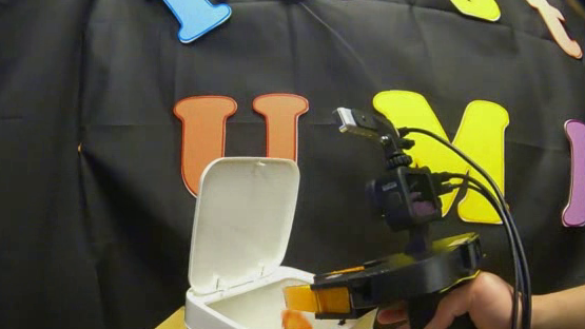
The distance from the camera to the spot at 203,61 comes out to eighty centimetres.
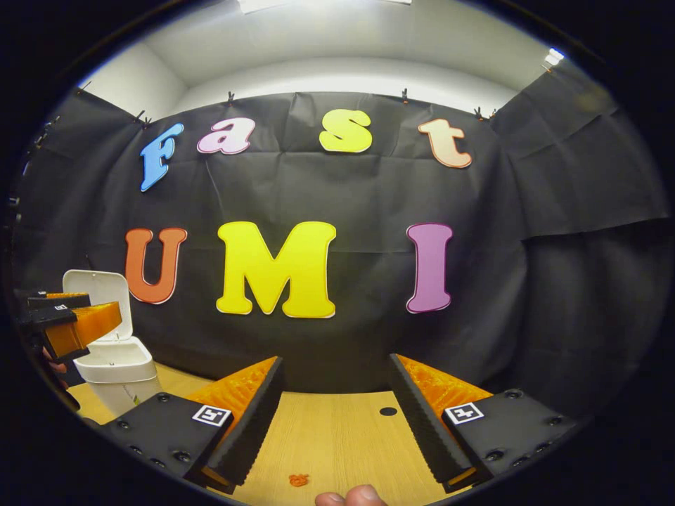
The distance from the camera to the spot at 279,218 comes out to sixty-five centimetres.
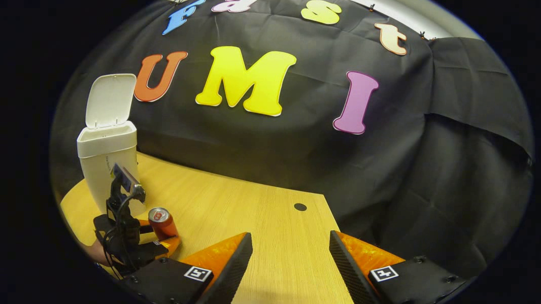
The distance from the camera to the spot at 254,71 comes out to fifty-seven centimetres.
